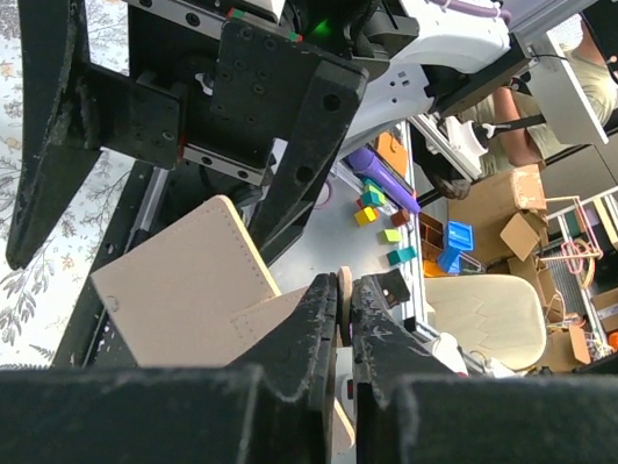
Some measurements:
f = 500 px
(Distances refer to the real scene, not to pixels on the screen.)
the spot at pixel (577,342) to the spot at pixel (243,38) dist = 3.48 metres
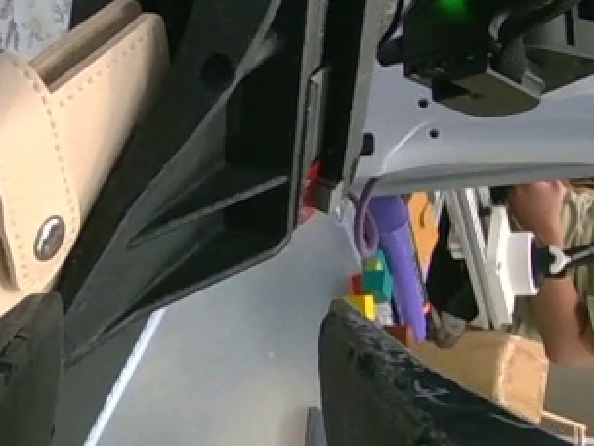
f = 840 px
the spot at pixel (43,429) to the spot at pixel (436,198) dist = 1.18 metres
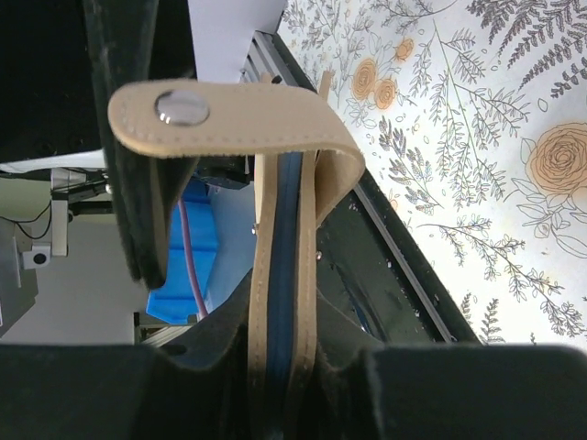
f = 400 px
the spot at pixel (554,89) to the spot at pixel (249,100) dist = 0.23 metres
